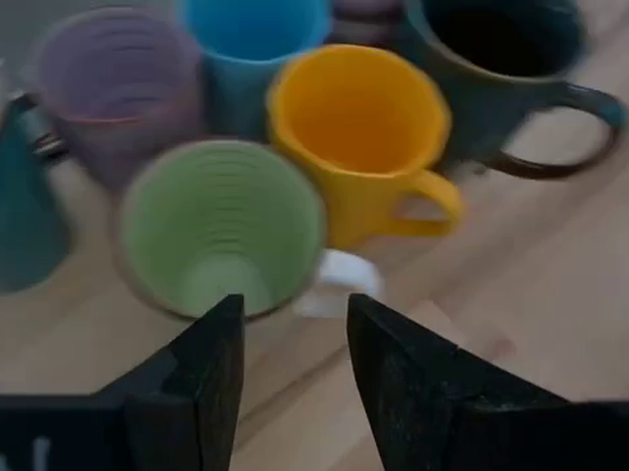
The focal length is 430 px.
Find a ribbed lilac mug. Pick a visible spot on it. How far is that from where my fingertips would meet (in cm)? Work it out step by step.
Where the fingertips would meet: at (302, 317), depth ≈ 11.0 cm
Ribbed lilac mug: at (117, 61), depth ≈ 22.5 cm
Ahead = object depth − fingertip depth = 22.5 − 11.0 = 11.5 cm
Right of the fingertips ≈ -8.7 cm
Down from the fingertips ≈ -11.4 cm
Total distance = √(ahead² + right² + down²) = √(11.5² + (-8.7)² + (-11.4)²) = 18.4 cm
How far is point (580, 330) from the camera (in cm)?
31.9
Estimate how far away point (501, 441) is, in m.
0.050
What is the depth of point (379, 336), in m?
0.084
